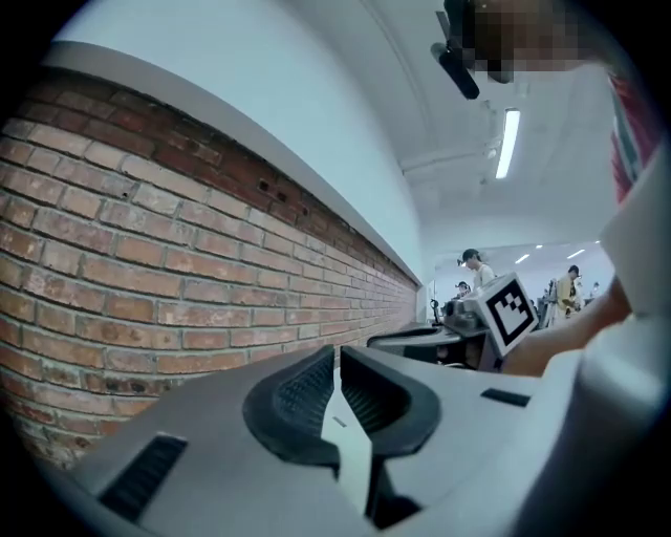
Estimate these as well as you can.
Prompt: Quick one: the spot at (412, 288) nearer the lens than the spot at (207, 258)? (yes/no)
Response: No.

Prompt: Quick one: the spot at (246, 362) nearer the lens than the spot at (358, 189)? (yes/no)
Response: Yes.

Prompt: Quick one: the spot at (193, 239) nearer the lens than the spot at (370, 267)? (yes/no)
Response: Yes.

Prompt: Let me know the depth of the spot at (206, 168). (Unit: cm)
Response: 31.2 centimeters.

Prompt: For the log: distance between the spot at (370, 267) and the spot at (246, 362)? (Unit: cm)
Response: 93.7 centimeters.

Prompt: Say how far the spot at (206, 168) is from the spot at (207, 258). (Unit: cm)
Response: 24.9 centimeters.

